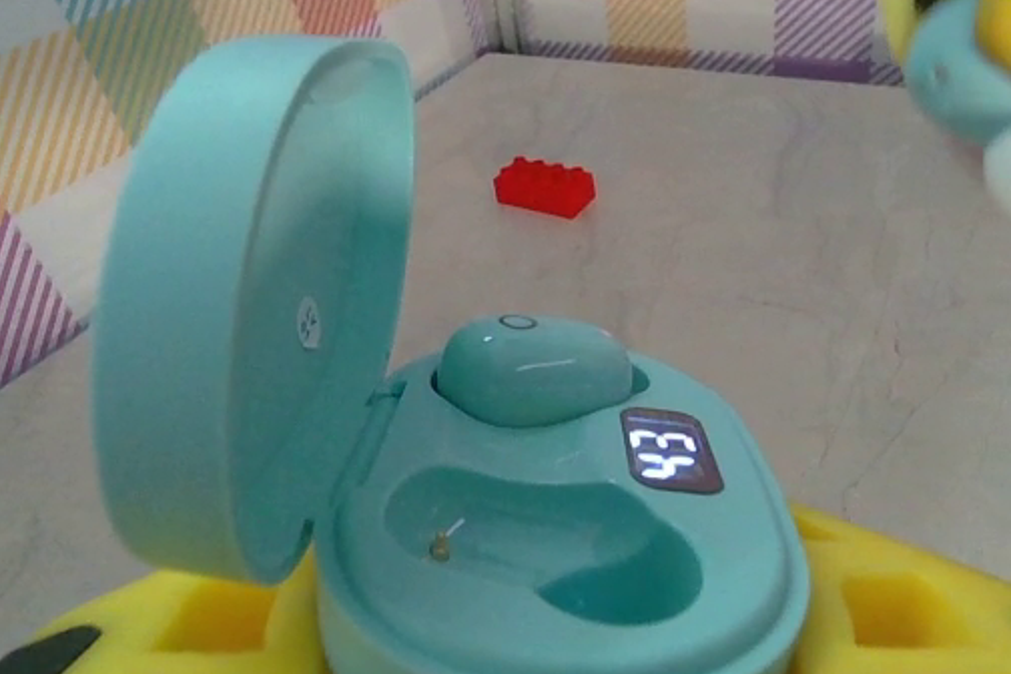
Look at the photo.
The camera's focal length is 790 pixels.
Query: The red block less wide than 1 cm? Answer yes or no.
Result: No.
Query: How far back from the lens is the empty socket? Roughly is fine.
Result: 7 cm.
Query: Need the red block's length. Roughly is fine.
Result: 7 cm.
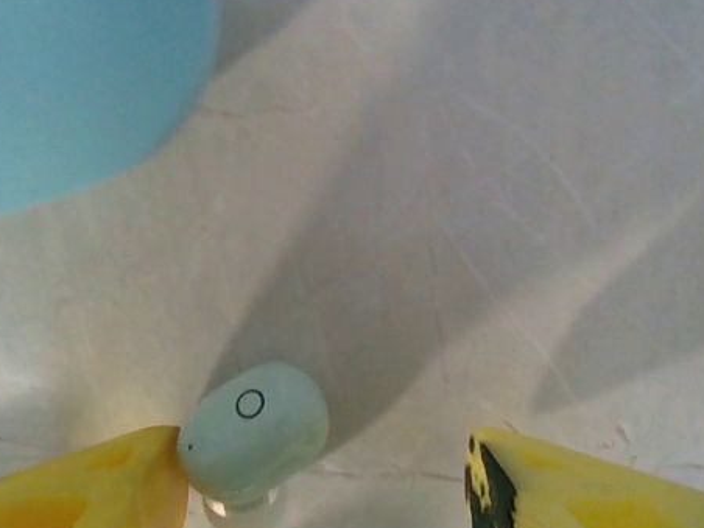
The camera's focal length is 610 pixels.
Query: The mint earbud less wide than 5 cm? Answer yes or no.
Result: Yes.
Query: How far back from the lens is the mint earbud? Roughly is fine.
Result: 8 cm.
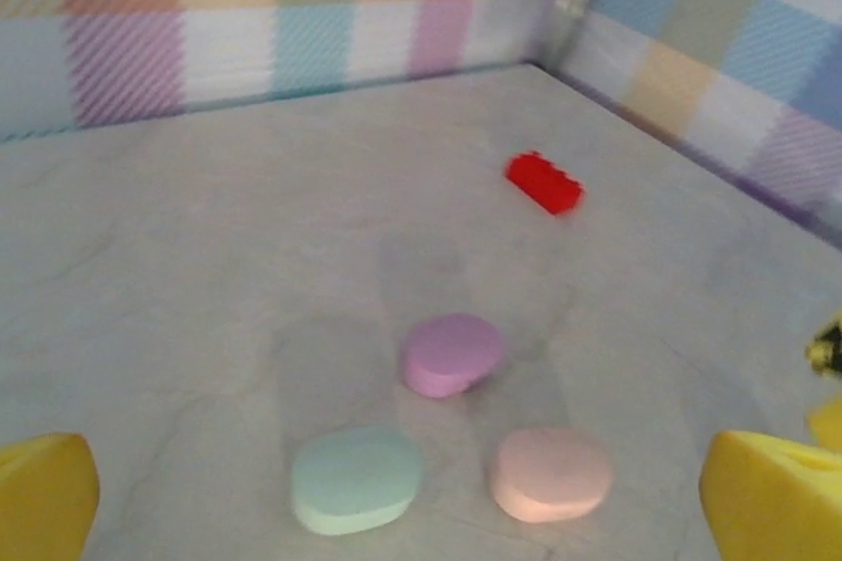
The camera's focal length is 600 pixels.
Query: The mint case less wide than 10 cm? Answer yes or no.
Result: Yes.
Query: How far back from the lens is the mint case? Roughly is fine.
Result: 26 cm.
